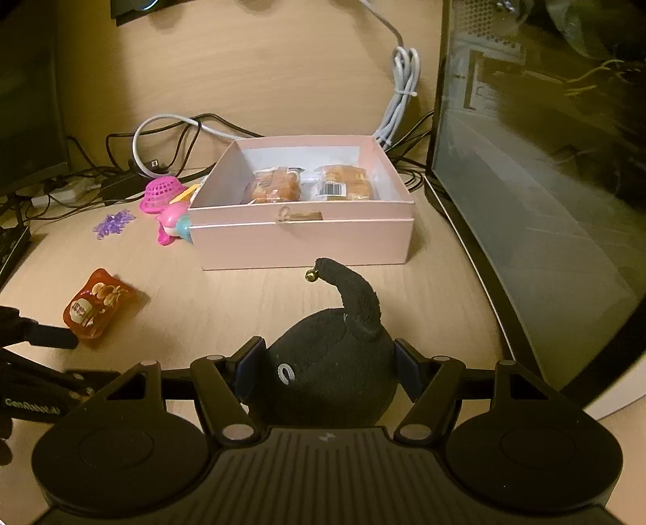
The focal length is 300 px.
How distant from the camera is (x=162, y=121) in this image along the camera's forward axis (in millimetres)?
410

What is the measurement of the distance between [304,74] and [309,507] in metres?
0.475

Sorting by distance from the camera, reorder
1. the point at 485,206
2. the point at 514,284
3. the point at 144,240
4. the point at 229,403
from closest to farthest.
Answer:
the point at 229,403 → the point at 514,284 → the point at 485,206 → the point at 144,240

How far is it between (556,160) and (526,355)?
133 mm

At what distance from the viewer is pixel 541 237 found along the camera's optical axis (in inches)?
6.54

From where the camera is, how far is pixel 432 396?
7.0 centimetres

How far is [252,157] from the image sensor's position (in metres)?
0.395

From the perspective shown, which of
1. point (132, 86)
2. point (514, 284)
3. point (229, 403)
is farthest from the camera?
point (132, 86)

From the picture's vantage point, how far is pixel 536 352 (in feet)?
0.527

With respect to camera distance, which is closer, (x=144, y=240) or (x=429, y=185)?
(x=144, y=240)

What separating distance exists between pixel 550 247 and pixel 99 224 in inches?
20.50

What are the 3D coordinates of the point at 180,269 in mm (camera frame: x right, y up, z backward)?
(-150, 2, -283)

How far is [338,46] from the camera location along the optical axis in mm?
349

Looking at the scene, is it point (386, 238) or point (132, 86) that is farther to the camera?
point (132, 86)

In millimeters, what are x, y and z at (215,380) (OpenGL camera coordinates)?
(-31, -30, -77)

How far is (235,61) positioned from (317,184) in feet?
0.809

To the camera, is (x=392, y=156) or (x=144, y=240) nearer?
(x=144, y=240)

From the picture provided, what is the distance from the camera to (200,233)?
0.254 m

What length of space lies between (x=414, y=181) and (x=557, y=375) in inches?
13.91

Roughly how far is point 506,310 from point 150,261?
13.62 inches

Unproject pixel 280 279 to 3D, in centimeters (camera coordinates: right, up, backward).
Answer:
(-4.3, -0.8, -27.4)

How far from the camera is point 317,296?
0.259 m

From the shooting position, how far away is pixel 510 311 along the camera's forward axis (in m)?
0.196
